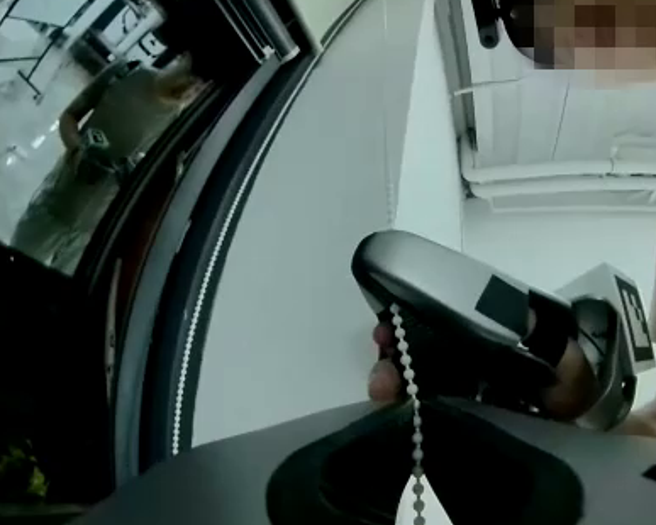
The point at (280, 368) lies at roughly 0.238m from the camera.
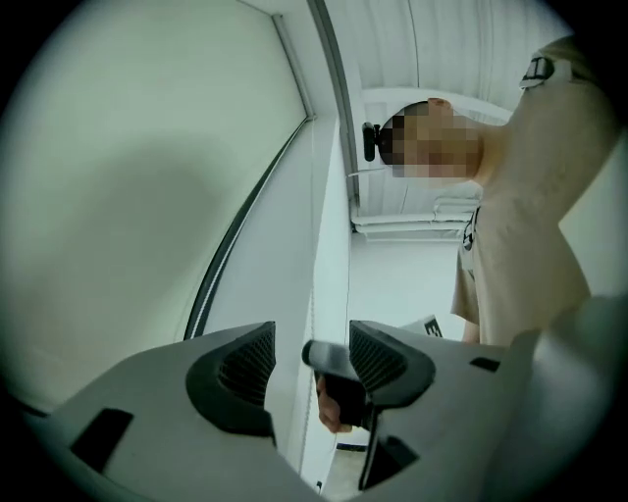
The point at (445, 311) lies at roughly 1.332m from the camera.
